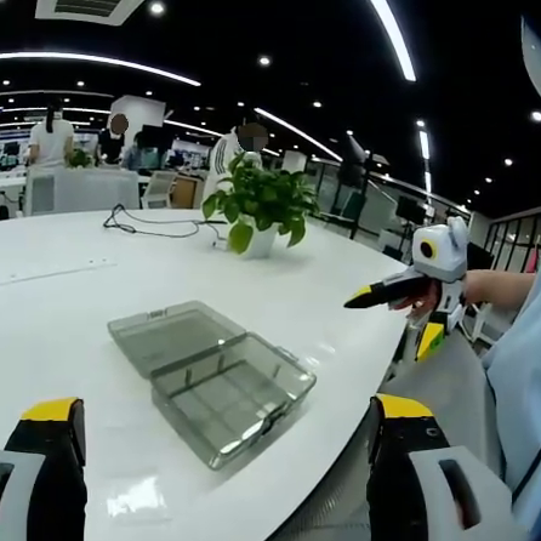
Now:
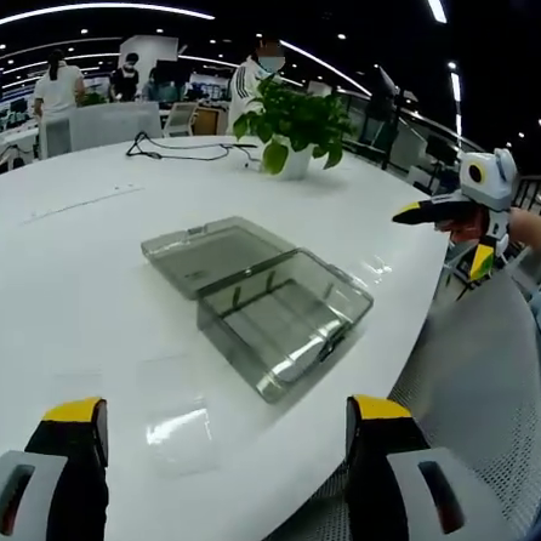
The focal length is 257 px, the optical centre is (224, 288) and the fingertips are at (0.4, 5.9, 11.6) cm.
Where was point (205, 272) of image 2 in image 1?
[161, 354]
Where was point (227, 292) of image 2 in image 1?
[179, 374]
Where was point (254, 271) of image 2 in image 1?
[204, 355]
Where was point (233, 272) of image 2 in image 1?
[185, 355]
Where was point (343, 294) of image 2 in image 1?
[289, 374]
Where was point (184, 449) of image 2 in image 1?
[138, 507]
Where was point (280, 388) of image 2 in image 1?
[218, 458]
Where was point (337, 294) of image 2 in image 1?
[283, 374]
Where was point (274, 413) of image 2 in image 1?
[218, 478]
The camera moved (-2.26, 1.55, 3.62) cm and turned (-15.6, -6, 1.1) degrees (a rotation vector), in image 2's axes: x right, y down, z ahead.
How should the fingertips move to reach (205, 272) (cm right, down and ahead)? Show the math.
Match in image 1: (161, 354)
Lens distortion: too large to triangulate
Estimated depth ≈ 27.6 cm
Right of the camera = (x - centre x) · depth / focal length = (205 - 224) · 27.6 / 257 = -2.0 cm
Down from the camera = (y - centre y) · depth / focal length = (272 - 288) · 27.6 / 257 = -1.7 cm
Offset = (right, down, depth) - fingertips = (-2.0, -1.7, 27.6) - (0.4, 5.9, 11.6) = (-2.4, -7.6, 16.0) cm
Between the fingers? no
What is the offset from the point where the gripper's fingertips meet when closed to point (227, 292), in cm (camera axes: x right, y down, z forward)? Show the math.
Match in image 1: (179, 374)
Lens distortion: too large to triangulate
Estimated depth ≈ 25.8 cm
Right of the camera = (x - centre x) · depth / focal length = (227 - 224) · 25.8 / 257 = 0.3 cm
Down from the camera = (y - centre y) · depth / focal length = (292 - 288) · 25.8 / 257 = 0.4 cm
Offset = (right, down, depth) - fingertips = (0.3, 0.4, 25.8) - (0.4, 5.9, 11.6) = (-0.1, -5.5, 14.2) cm
Between the fingers? no
